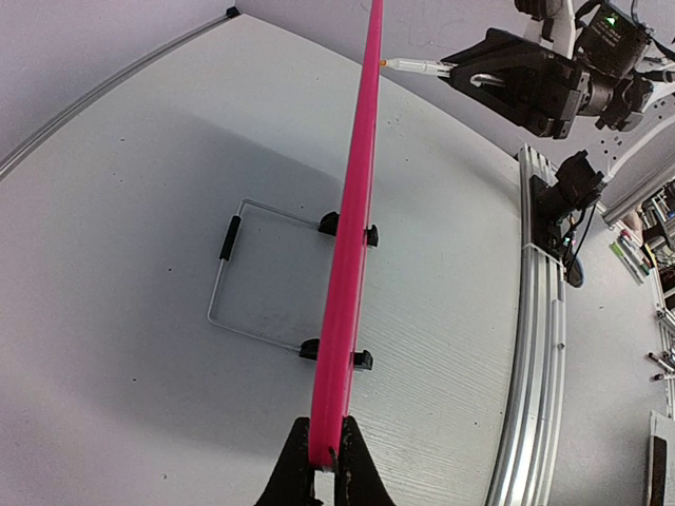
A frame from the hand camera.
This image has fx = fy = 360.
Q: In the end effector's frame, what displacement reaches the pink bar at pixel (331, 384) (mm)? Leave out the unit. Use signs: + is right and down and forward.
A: (0, -33, -12)
